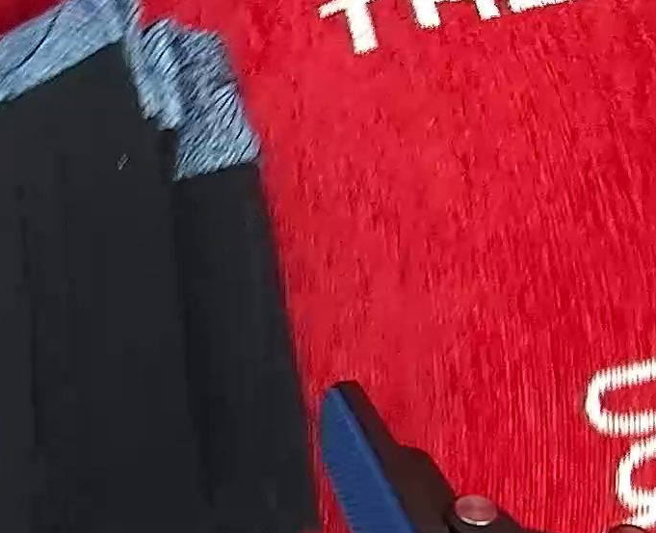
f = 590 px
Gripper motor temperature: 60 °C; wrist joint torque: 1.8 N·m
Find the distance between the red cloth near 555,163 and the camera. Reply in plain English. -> The red cloth near 555,163 sits about 17.8cm away.
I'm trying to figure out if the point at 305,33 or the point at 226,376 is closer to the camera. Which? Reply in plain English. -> The point at 226,376 is closer to the camera.
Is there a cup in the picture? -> No, there is no cup in view.
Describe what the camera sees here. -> A dark folded fabric item lies on the left, with a textured blue fabric showing along its upper edge. It rests on a bright cloth with some lettering on it. Part of the gripper reaches in from the bottom.
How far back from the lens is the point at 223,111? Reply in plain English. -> Close to 18.2cm.
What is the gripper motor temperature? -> The gripper motor temperature is 60 °C.
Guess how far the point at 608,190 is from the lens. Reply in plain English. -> Looks like 17.2cm.
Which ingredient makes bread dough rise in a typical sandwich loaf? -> Yeast
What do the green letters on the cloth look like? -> The letters are white, not green, and only parts of them are in view.
